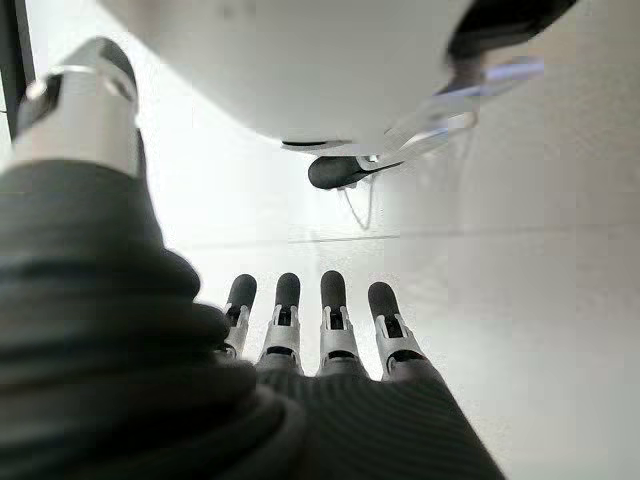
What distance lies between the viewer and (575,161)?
363mm

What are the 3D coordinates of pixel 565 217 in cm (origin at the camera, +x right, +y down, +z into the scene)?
(31.1, -0.6, 37.5)

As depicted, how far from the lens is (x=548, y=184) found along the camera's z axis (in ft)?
1.22

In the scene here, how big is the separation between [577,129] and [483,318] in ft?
0.80

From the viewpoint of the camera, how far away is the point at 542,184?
374mm

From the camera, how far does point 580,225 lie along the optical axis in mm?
373

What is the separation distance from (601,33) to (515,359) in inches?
15.22

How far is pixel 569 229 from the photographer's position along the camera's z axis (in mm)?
376

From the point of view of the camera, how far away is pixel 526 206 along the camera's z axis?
381mm

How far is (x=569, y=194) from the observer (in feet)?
1.21

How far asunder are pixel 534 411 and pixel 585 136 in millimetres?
349

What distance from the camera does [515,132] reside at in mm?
369

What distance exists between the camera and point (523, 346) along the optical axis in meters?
0.41

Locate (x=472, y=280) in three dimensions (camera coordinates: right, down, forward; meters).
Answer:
(0.222, 0.074, 0.407)

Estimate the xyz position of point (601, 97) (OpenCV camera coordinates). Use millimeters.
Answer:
(329, -136, 349)

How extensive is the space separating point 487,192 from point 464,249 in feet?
0.24

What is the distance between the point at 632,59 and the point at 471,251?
258 millimetres
